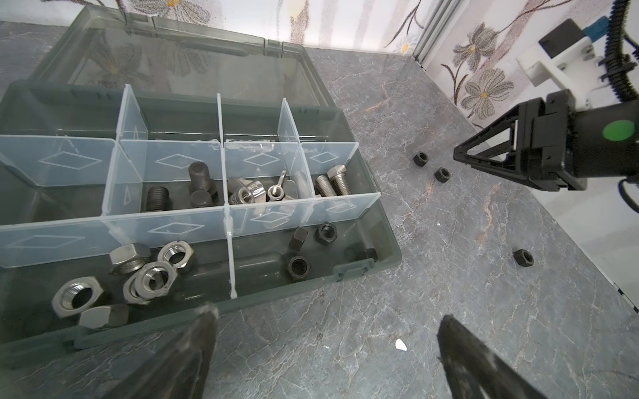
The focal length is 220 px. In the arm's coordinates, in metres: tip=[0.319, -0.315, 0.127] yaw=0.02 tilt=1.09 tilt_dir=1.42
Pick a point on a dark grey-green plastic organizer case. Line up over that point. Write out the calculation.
Dark grey-green plastic organizer case: at (92, 144)
Going straight down, the gripper lands at: (280, 343)
Offset right in the picture: about -0.161 m
Offset up in the picture: about 0.113 m
Picture right, in the arm's axes = (cos(yaw), sin(yaw)) = (cos(0.02), sin(0.02)) = (1.000, 0.020)
Picture up, in the arm's axes = (-sin(yaw), cos(yaw)) = (-0.020, 1.000)
Move = offset right * picture right + offset up * picture up = -0.161 * (1.000, 0.020) + 0.113 * (-0.020, 1.000) = (-0.163, 0.110) m
Goal = tip + move = (0.319, -0.315) + (-0.163, 0.110) = (0.156, -0.205) m
Distance to move = sqrt((-0.163)^2 + 0.110^2) = 0.197 m
Lined up already (within 0.02 m)? 0.197 >= 0.02, so no
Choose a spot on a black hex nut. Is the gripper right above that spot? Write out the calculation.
Black hex nut: at (442, 175)
Going straight down, the gripper lands at: (280, 343)
Offset right in the picture: about 0.232 m
Offset up in the picture: about 0.214 m
Picture right, in the arm's axes = (cos(yaw), sin(yaw)) = (cos(0.02), sin(0.02)) = (1.000, 0.020)
Picture up, in the arm's axes = (-sin(yaw), cos(yaw)) = (-0.020, 1.000)
Move = offset right * picture right + offset up * picture up = 0.232 * (1.000, 0.020) + 0.214 * (-0.020, 1.000) = (0.228, 0.219) m
Goal = tip + move = (0.319, -0.315) + (0.228, 0.219) = (0.547, -0.096) m
Distance to move = sqrt(0.228^2 + 0.219^2) = 0.316 m
Lined up (within 0.02 m)? 0.316 >= 0.02, so no
